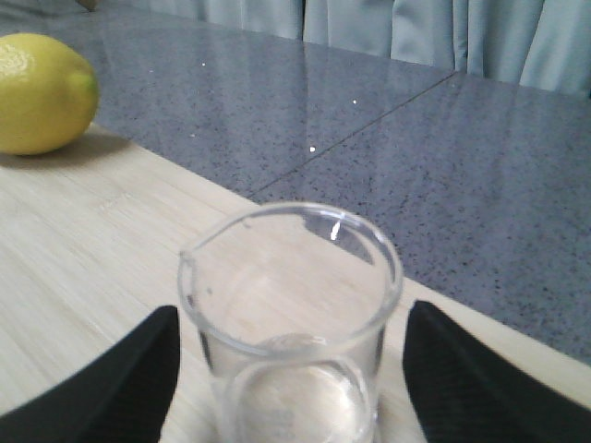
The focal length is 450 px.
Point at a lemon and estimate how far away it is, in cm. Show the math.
Position in the image: (48, 82)
Edge pixels: (49, 37), (49, 150)
Span in pixels = 150 − 37 = 113 px
Real span ≈ 6.0 cm
Distance from the camera = focal length × real span ÷ span in pixels = 450 × 6.0 ÷ 113 = 23.9 cm
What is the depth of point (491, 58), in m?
0.442
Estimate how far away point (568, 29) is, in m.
0.386
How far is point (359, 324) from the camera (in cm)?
15.6
